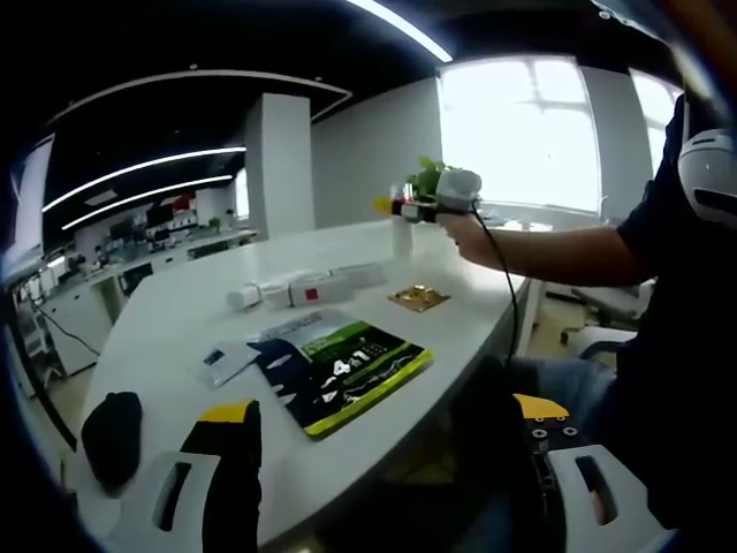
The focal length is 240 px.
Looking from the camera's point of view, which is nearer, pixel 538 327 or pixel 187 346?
pixel 187 346

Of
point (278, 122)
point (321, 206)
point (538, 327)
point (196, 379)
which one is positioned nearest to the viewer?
point (196, 379)

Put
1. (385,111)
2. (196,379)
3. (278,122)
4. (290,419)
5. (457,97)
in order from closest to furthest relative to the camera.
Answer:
(290,419) < (196,379) < (457,97) < (278,122) < (385,111)

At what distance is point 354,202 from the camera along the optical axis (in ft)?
10.84

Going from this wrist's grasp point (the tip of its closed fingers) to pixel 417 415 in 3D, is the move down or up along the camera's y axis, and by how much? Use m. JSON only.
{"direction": "down", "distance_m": 0.029}

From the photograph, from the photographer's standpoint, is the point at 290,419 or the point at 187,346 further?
the point at 187,346

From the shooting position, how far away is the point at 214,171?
3.99 meters

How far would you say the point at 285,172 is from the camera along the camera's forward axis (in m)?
2.62

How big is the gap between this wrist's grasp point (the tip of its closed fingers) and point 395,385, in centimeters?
4.7

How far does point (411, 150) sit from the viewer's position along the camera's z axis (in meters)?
2.51

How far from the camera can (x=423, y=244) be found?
2.311 feet

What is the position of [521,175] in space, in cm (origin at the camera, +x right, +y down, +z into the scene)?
(137.9, -111.7, 190.8)

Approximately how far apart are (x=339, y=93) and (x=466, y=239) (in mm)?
3625

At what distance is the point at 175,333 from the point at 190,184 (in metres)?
5.59

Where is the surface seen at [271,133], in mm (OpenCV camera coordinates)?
(-1333, -1922, 2321)

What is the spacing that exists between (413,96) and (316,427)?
3.22m

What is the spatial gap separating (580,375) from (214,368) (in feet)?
1.55

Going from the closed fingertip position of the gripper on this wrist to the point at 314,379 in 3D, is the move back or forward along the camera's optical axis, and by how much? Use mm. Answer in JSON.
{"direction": "forward", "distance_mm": 50}

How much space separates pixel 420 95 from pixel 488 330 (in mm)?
3047

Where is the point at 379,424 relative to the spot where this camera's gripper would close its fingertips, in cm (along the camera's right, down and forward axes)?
(0.2, 3.3, 1.1)

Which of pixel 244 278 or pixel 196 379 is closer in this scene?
pixel 196 379

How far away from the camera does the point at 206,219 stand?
13.494 ft

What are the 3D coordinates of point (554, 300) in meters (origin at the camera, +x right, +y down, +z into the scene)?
(1.705, 0.099, 1.946)

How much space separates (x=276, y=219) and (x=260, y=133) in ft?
3.81

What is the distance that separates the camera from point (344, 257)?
59.0 centimetres

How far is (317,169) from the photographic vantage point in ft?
11.74

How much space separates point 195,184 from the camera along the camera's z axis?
3.75m
